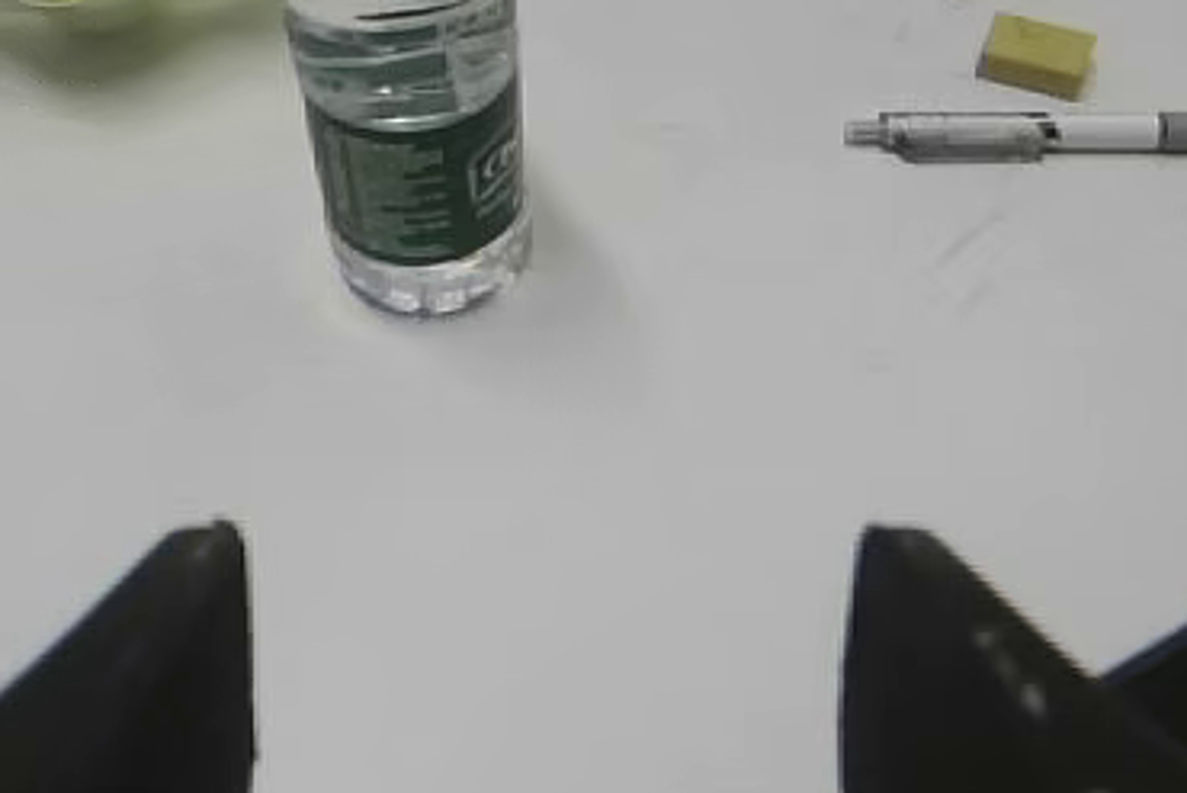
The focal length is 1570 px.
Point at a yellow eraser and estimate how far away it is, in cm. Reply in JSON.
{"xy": [1031, 56], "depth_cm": 49.5}
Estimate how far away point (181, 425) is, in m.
0.43
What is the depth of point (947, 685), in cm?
9.4
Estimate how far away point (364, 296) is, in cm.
45.2
